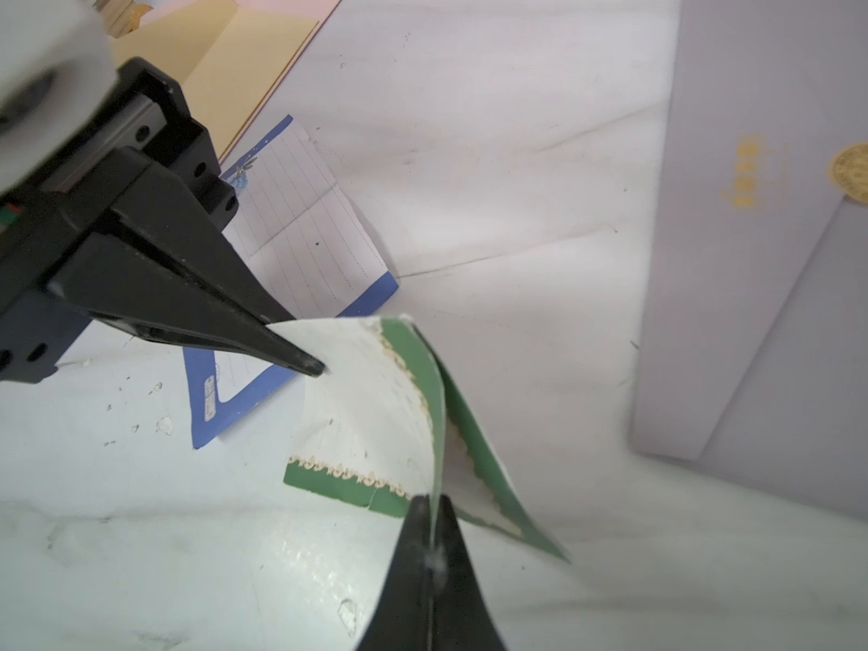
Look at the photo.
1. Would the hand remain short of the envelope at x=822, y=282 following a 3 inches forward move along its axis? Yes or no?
No
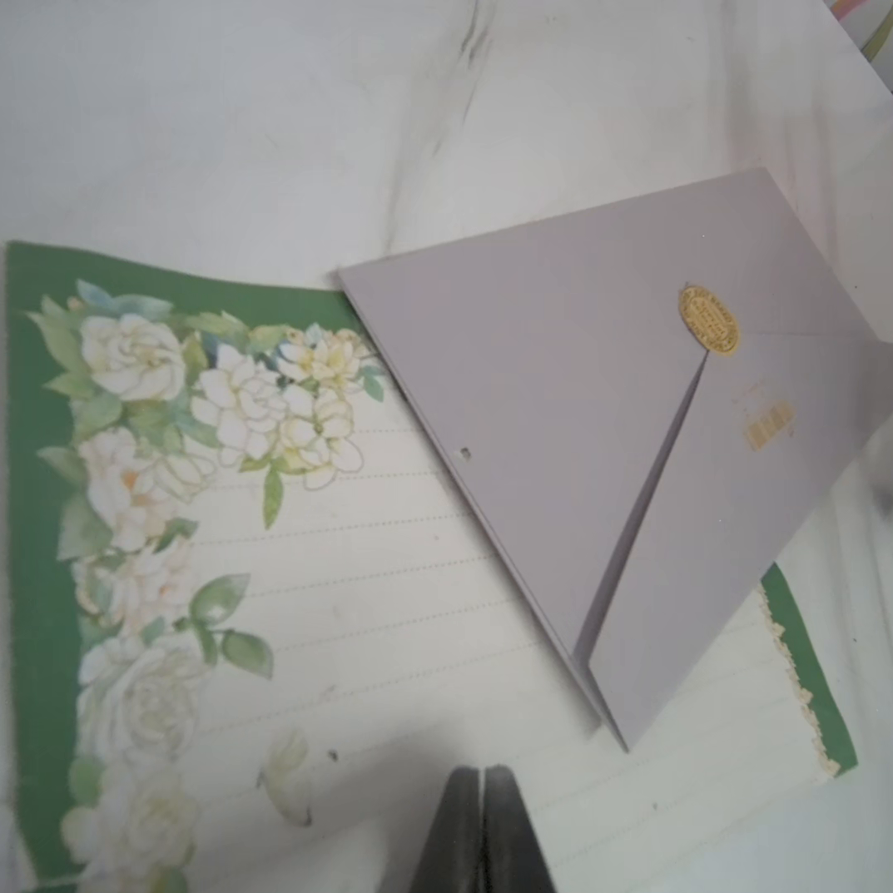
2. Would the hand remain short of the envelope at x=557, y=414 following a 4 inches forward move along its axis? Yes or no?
No
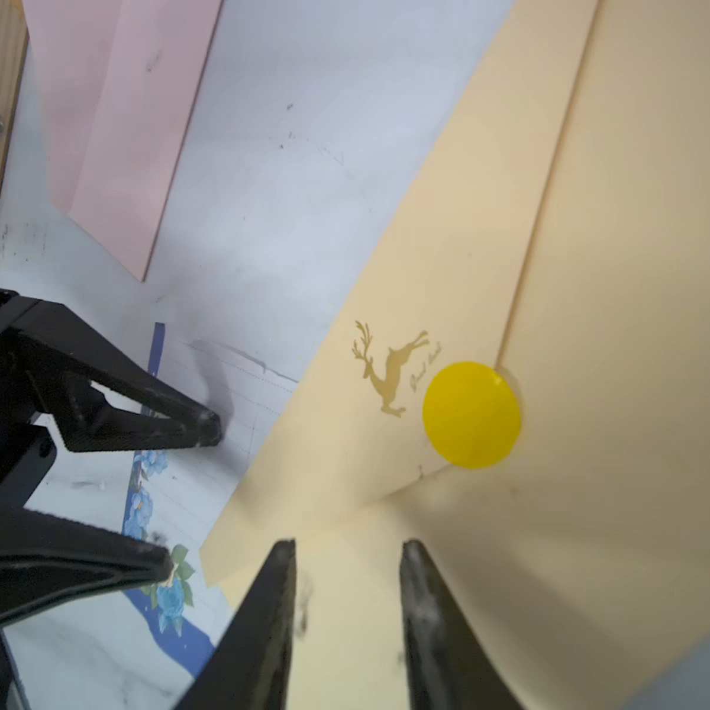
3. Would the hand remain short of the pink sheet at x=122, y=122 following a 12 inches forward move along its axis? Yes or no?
No
